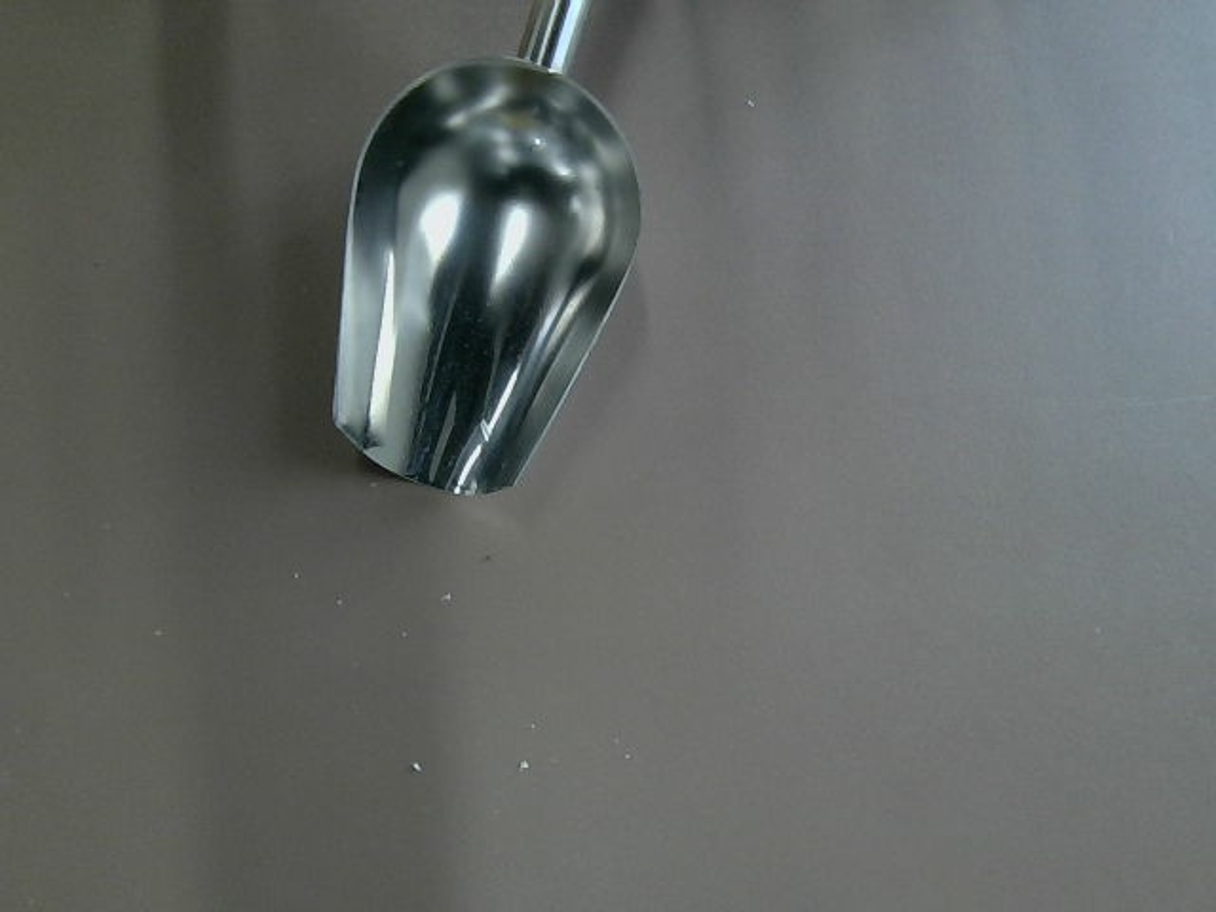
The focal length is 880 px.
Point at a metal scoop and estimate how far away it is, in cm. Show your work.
Pixel: (496, 213)
Opposite edges: (472, 492), (507, 58)
Apparent size = sqrt((507 - 472)^2 + (492 - 58)^2) = 435 px
Actual size ≈ 14.6 cm
Depth = focal length * actual size / apparent size = 880 * 14.6 / 435 = 29.5 cm
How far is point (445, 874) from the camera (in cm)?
32.4
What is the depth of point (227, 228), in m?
0.330
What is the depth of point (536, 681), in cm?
32.8
